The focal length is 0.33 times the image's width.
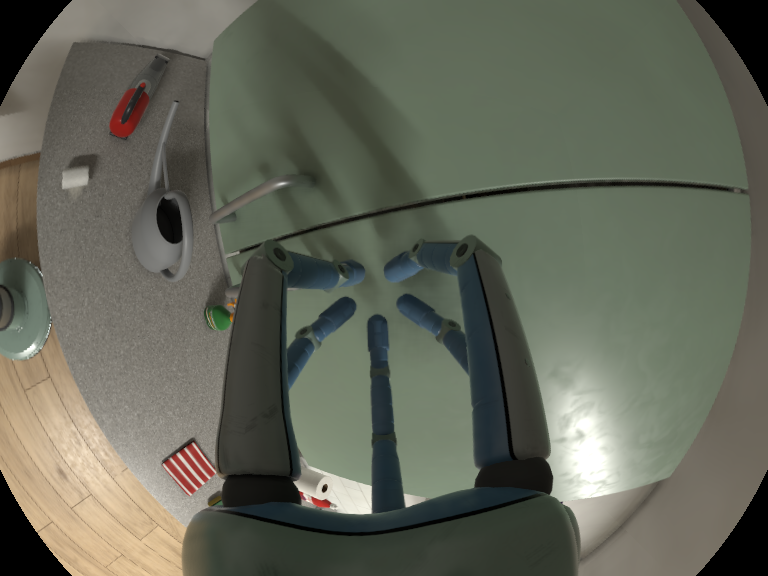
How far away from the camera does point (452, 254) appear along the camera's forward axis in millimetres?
90

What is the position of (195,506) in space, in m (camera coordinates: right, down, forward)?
(-0.639, 0.740, 0.465)

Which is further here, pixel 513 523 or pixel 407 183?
pixel 407 183

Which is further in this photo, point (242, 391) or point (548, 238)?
point (548, 238)

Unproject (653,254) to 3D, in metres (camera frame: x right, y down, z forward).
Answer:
(0.192, -0.024, 0.108)

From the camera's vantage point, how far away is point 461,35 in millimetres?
117

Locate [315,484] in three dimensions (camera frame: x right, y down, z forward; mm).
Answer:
(-262, 751, 753)

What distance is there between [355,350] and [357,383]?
0.129ft

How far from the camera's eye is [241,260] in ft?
0.858

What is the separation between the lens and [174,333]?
0.586 meters

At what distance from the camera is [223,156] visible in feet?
0.769

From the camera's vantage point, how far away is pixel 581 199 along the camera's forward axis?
125 millimetres

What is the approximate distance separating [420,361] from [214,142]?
346 millimetres

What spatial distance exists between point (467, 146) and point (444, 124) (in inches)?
0.89

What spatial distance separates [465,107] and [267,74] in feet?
0.689

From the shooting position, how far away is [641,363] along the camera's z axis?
12.7 cm

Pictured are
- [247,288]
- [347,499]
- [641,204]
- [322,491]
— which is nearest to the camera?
[247,288]

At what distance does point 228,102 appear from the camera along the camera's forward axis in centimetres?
21.2

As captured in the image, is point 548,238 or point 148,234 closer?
point 548,238

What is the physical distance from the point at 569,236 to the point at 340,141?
0.182m

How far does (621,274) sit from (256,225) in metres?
0.324

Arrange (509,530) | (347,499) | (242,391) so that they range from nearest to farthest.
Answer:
(509,530) → (242,391) → (347,499)

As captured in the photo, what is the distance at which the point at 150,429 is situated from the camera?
0.439 m
